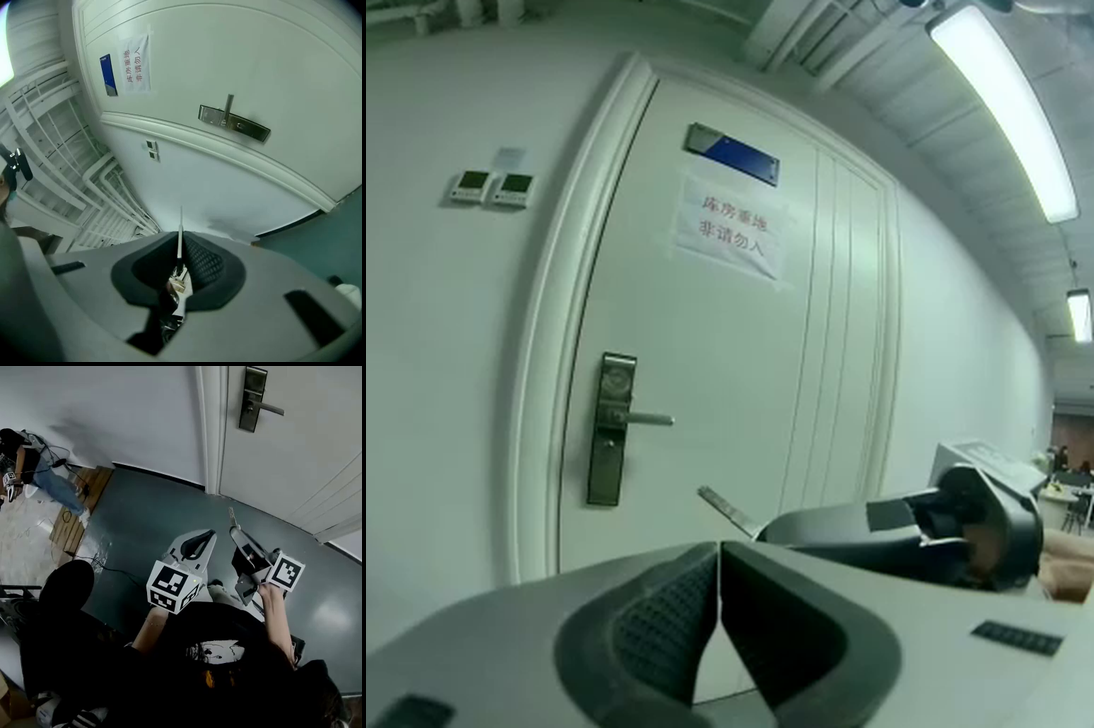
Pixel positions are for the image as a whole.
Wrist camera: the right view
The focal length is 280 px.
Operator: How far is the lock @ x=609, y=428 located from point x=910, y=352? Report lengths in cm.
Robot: About 105.4 cm
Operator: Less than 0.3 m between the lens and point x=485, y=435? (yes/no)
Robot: No
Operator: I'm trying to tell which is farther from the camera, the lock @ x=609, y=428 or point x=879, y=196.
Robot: Point x=879, y=196
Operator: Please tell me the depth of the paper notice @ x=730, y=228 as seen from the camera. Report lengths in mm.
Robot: About 722 mm
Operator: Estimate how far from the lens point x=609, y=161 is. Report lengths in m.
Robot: About 0.597 m
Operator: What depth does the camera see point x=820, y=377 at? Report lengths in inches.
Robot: About 31.8 in
